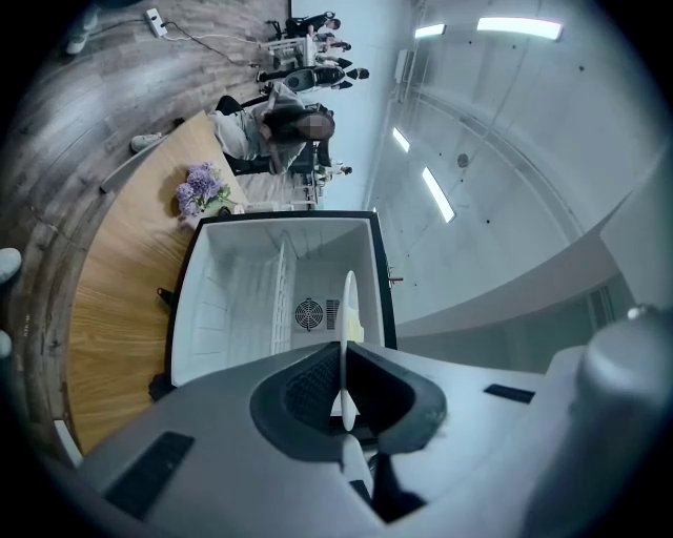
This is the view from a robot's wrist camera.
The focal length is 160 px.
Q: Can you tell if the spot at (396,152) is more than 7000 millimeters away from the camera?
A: no
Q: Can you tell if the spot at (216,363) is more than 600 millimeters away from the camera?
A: no
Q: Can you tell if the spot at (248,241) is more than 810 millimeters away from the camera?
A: no
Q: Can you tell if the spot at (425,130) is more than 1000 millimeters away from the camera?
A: yes
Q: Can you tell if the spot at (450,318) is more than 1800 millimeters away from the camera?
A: no
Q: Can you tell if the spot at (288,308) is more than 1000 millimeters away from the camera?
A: no
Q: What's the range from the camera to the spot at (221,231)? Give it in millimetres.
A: 336 millimeters
